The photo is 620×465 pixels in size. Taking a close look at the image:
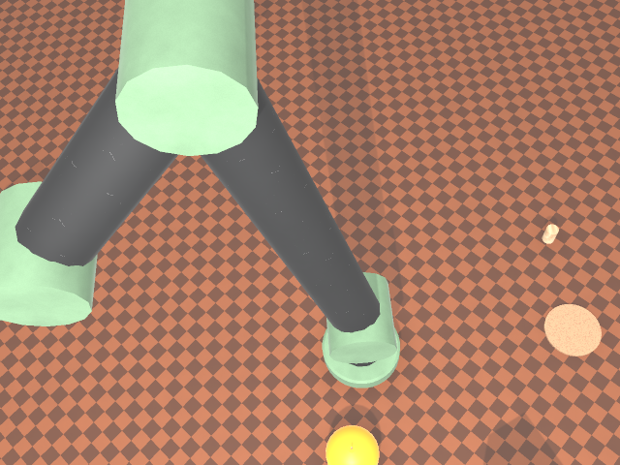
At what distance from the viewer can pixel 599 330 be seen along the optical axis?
109.1 centimetres

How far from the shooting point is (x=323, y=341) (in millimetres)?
1095

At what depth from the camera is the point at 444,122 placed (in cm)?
133.0

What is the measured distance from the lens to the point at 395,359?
3.501 feet

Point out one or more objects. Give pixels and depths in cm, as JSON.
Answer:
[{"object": "coaster", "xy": [573, 329], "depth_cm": 109.6}]

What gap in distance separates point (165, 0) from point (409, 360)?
800mm

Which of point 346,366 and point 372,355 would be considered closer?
point 372,355

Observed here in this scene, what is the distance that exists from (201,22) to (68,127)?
1.074 m

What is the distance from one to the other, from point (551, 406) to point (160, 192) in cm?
82.2

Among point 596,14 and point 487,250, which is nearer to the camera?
point 487,250

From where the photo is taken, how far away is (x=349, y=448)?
966 millimetres

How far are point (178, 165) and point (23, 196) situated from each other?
0.735m

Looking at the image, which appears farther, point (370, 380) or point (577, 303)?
point (577, 303)

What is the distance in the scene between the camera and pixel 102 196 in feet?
1.736

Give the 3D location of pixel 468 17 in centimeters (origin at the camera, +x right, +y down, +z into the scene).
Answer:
(35.7, -48.4, 146.3)

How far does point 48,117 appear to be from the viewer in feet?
4.685

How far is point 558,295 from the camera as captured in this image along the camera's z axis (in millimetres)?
1131

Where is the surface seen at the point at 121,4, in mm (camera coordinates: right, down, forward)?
(-459, -556, 1582)
